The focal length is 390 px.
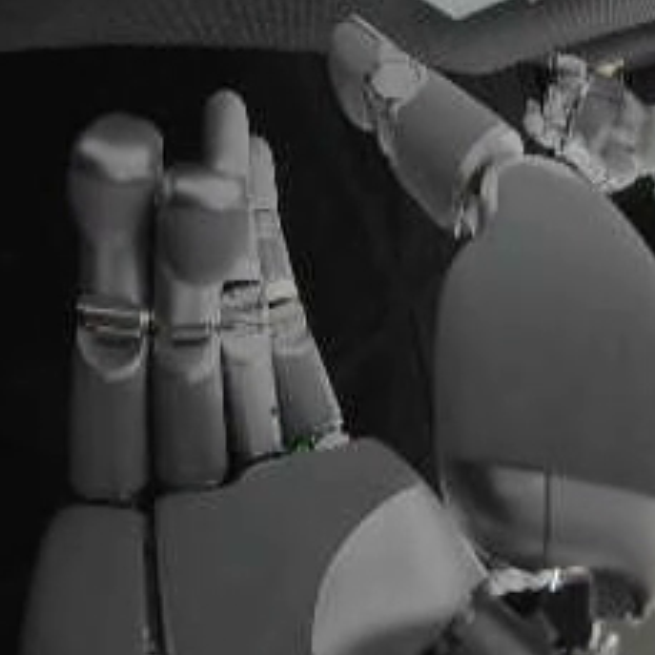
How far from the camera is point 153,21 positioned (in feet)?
0.60

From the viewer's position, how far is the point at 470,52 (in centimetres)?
49.0

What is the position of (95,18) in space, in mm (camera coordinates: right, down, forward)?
(-128, -125, 156)

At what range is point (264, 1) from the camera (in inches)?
8.01

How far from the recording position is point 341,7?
0.24 metres

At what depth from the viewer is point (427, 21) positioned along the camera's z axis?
318mm

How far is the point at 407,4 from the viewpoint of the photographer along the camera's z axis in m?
0.27

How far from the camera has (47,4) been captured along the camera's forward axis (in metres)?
0.13

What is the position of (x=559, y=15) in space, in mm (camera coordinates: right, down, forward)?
(299, -305, 365)

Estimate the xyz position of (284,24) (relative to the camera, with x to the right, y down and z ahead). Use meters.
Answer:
(-0.034, -0.178, 0.248)

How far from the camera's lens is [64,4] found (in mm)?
132

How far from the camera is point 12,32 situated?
0.13 meters
